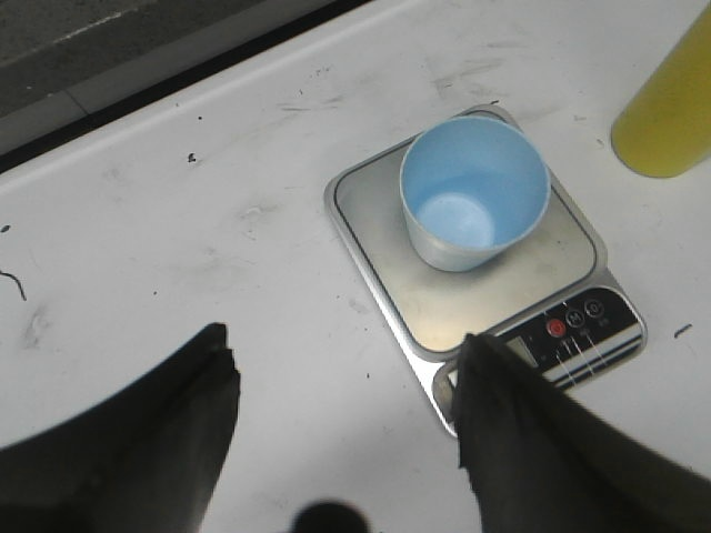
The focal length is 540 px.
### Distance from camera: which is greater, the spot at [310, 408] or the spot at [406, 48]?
the spot at [406, 48]

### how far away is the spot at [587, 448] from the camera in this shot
7.4 centimetres

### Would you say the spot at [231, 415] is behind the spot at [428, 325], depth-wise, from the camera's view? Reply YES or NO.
NO

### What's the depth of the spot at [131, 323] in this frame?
38.5 centimetres

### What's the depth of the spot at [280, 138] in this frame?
42.9 centimetres

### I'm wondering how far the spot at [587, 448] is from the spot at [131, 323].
36.5 centimetres

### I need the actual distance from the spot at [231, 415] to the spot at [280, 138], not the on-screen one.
33.7 centimetres

